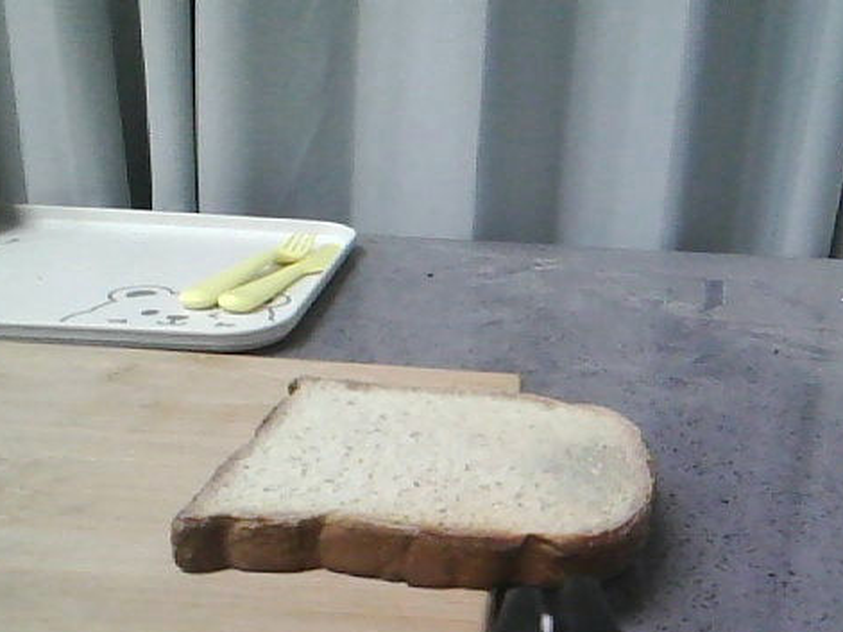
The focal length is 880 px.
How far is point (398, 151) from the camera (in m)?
0.74
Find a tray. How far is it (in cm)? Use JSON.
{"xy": [90, 276], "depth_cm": 55.5}
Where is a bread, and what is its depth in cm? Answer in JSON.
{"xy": [403, 484], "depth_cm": 27.4}
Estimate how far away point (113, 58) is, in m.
0.70
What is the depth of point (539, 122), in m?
0.73
